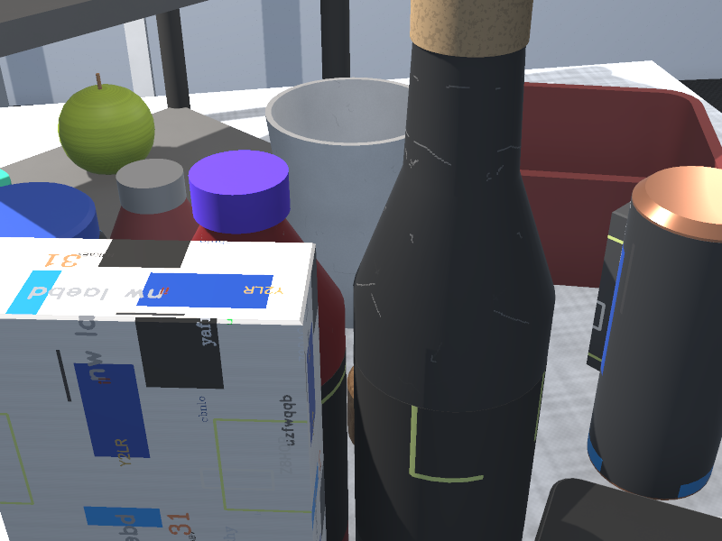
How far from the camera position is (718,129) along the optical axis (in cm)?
69.8

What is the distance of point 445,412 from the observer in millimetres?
256

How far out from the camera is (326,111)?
484 millimetres

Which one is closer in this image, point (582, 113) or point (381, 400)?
point (381, 400)

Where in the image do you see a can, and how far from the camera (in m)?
(664, 341), 0.334 m

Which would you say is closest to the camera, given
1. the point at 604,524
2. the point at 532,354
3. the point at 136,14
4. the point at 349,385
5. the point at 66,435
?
the point at 66,435

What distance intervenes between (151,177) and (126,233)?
2.8 cm

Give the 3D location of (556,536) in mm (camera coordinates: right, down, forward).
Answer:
(77, 105, 353)

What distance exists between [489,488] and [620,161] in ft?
1.273

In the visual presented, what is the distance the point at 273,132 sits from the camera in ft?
1.415

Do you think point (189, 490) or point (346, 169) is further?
point (346, 169)

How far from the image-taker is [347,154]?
0.413 m

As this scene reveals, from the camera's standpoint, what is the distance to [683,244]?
311 millimetres

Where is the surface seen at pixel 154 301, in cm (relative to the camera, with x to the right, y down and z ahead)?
(-4.8, 0.7, 21.1)

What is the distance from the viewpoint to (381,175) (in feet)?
1.387

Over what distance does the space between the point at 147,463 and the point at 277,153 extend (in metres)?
0.233

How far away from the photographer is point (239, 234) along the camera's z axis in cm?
26.8

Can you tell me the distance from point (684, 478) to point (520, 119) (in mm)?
205
